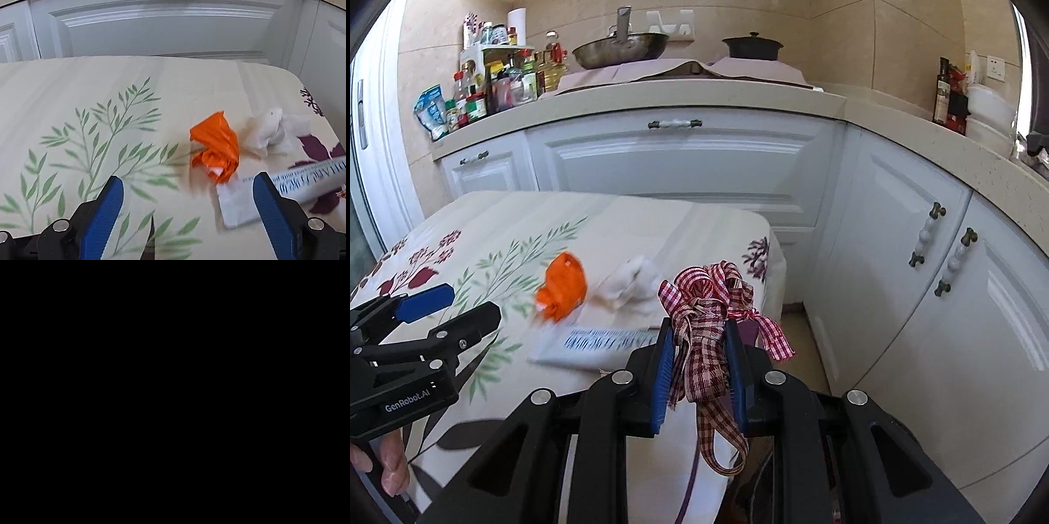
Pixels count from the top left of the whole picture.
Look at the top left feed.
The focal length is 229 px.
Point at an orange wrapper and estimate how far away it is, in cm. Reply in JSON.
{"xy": [216, 147], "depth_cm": 18.1}
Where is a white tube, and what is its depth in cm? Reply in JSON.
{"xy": [315, 173], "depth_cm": 16.8}
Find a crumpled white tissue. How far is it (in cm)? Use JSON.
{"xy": [274, 128], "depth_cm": 20.7}
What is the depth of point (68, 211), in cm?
15.6
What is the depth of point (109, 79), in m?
0.32
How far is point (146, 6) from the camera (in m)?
0.52
